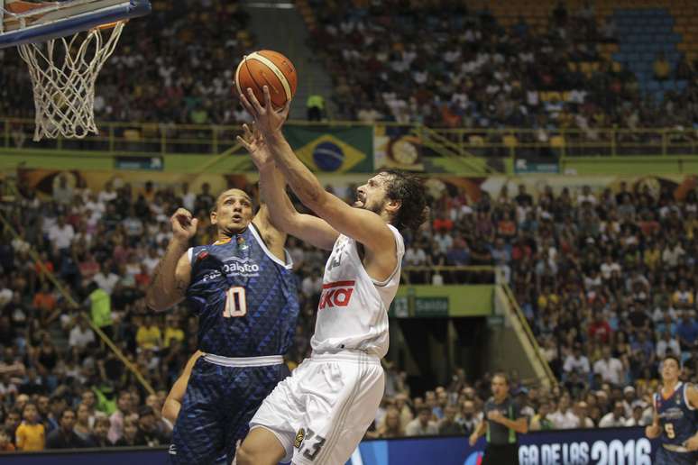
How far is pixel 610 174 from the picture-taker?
75.1 feet

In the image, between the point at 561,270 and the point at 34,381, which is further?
the point at 561,270

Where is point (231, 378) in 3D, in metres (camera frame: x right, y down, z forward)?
(-0.68, 0.84, 5.93)

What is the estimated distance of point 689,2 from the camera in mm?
28562

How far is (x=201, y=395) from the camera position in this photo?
234 inches

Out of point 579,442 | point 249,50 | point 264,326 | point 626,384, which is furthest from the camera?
point 249,50

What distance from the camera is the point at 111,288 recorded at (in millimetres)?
16359

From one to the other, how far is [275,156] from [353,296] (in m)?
0.86

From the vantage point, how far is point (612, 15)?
2812 centimetres

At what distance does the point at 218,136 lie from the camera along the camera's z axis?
72.4ft

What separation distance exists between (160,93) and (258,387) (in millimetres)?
17300

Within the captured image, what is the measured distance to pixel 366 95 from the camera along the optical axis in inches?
949

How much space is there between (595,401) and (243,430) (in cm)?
954

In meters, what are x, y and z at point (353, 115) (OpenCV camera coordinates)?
(0.09, -2.67, 23.59)

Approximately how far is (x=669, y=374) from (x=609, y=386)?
5.57 meters

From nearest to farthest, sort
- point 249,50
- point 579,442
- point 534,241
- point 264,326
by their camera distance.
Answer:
point 264,326
point 579,442
point 534,241
point 249,50

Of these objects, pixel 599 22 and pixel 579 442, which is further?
pixel 599 22

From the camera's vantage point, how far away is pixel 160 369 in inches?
584

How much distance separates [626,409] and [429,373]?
6975mm

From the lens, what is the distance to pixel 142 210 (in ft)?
60.4

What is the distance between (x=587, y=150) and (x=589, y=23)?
5404mm

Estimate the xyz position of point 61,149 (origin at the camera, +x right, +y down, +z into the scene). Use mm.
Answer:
(-5781, -1679, 20781)
